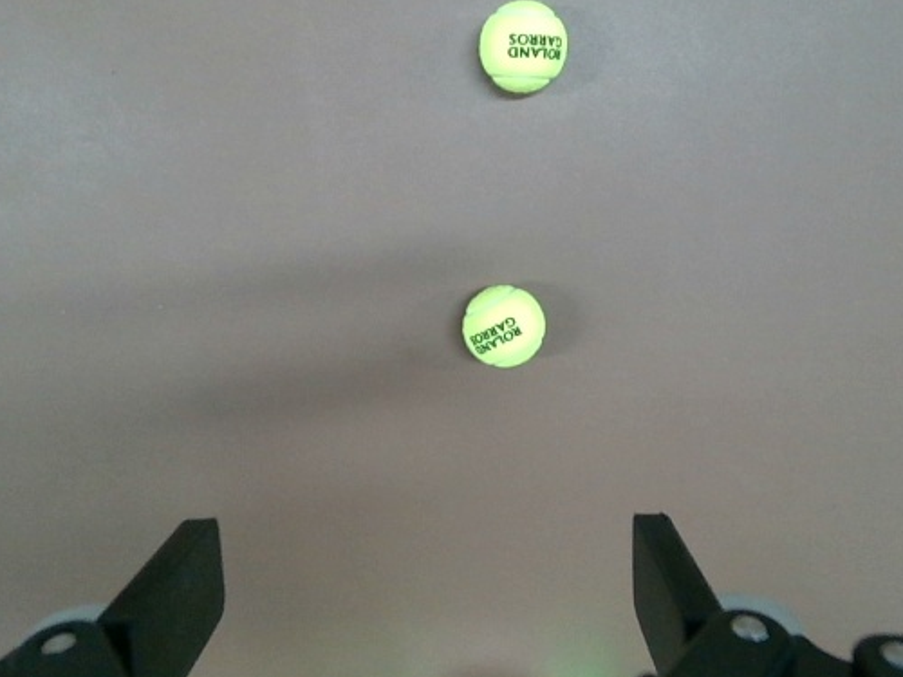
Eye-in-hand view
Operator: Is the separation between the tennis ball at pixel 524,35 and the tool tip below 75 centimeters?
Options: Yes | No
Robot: Yes
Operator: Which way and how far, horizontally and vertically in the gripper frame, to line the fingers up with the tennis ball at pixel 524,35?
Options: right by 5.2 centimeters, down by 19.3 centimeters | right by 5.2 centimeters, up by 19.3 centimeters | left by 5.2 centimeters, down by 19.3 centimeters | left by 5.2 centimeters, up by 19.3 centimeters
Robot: right by 5.2 centimeters, up by 19.3 centimeters
